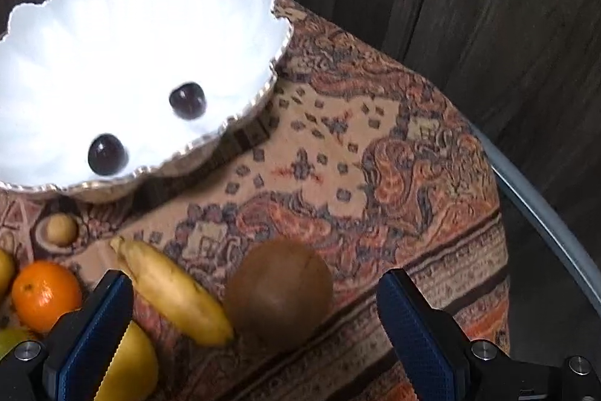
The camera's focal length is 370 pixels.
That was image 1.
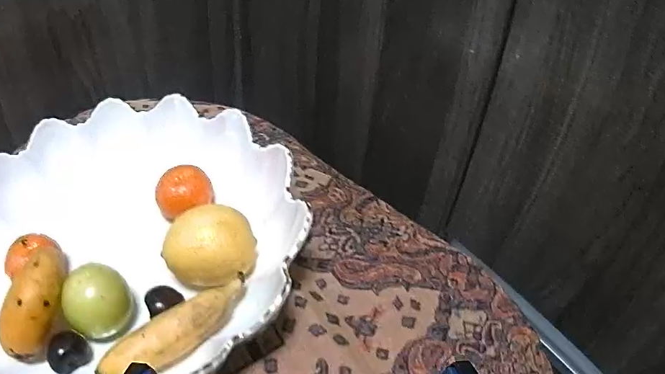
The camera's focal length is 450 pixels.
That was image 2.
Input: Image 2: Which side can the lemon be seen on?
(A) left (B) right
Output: A
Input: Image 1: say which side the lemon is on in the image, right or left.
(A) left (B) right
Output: A
